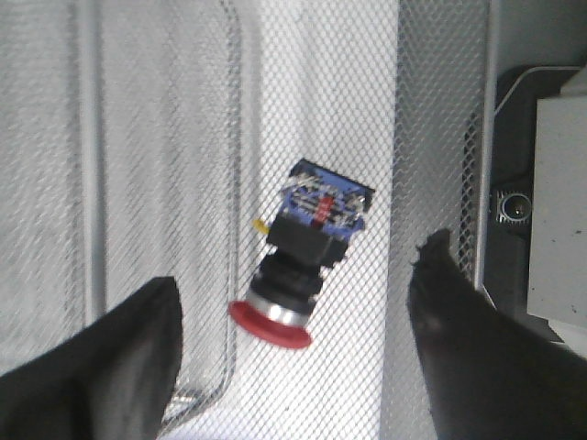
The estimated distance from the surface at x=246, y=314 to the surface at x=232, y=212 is 4.7 inches.
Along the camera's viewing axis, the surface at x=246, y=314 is 7.3 inches out.
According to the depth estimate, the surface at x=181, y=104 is 11.5 inches from the camera.
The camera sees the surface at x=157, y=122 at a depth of 11.6 inches.
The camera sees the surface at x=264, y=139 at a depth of 11.6 inches.
